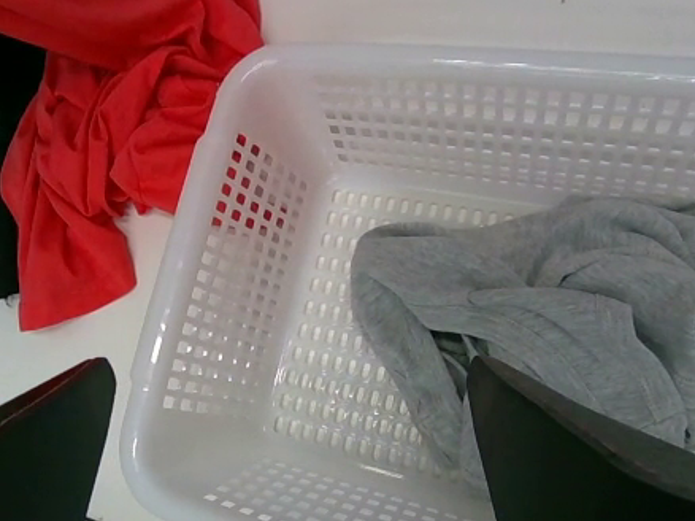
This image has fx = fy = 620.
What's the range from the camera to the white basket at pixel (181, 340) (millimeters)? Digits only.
328
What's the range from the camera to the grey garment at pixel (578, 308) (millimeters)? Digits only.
300
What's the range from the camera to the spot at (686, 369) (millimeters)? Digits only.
290
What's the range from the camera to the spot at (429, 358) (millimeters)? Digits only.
341
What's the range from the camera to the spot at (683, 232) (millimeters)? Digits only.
324
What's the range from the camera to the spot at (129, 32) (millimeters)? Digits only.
414
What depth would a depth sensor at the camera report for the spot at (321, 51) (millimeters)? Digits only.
346
